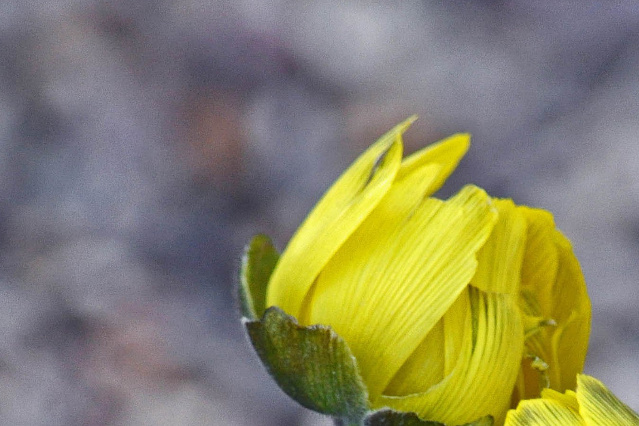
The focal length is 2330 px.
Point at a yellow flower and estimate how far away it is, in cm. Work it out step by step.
Pixel: (418, 308)
Edges: (244, 264), (583, 348)
Apparent size = sqrt((583 - 244)^2 + (348 - 264)^2) = 349 px
Actual size: about 3.8 cm
Distance from the camera = focal length * actual size / apparent size = 2330 * 3.8 / 349 = 25.4 cm
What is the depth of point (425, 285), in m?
0.25
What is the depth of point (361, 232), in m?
0.25
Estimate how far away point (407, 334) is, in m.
0.25
